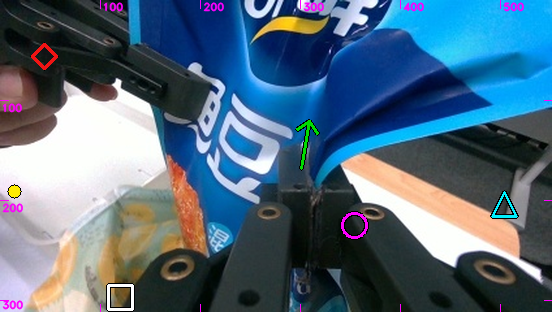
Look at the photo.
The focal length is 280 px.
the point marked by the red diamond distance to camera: 5 inches
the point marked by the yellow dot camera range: 13 inches
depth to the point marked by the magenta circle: 3 inches
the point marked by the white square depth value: 7 inches
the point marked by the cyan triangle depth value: 51 inches
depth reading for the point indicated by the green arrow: 4 inches
